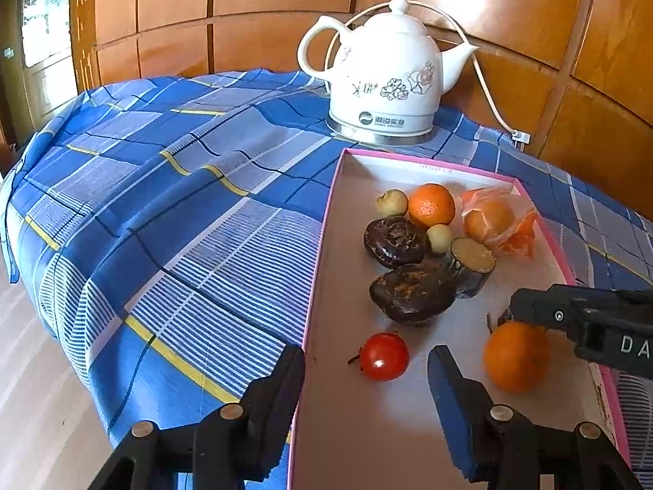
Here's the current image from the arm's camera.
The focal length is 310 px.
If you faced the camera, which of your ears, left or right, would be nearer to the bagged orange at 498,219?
left
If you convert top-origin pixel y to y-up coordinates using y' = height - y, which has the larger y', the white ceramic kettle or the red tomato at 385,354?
the white ceramic kettle
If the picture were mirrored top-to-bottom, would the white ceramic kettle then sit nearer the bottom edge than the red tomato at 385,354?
yes
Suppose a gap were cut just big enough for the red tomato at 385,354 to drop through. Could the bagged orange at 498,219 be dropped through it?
no
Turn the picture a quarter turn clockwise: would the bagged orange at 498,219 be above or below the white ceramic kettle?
below
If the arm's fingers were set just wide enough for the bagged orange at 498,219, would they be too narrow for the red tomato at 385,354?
no
